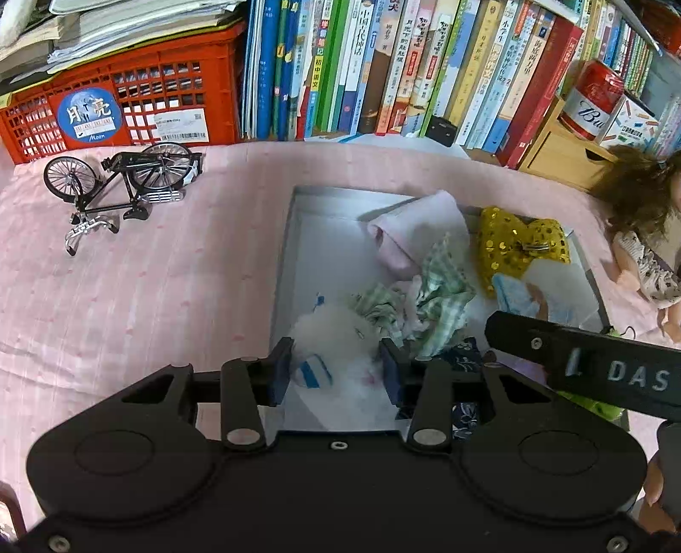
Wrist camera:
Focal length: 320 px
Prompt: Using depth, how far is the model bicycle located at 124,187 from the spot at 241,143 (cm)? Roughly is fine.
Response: approx 13 cm

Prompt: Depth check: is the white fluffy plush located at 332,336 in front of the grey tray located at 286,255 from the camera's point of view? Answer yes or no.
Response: yes

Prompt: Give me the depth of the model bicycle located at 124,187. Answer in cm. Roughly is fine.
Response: 26 cm or so.

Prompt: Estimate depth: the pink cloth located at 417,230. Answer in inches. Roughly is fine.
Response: Approximately 9 in.

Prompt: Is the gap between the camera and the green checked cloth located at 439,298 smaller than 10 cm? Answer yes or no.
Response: no

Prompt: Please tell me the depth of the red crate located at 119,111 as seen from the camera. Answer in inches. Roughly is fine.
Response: Around 10 in.

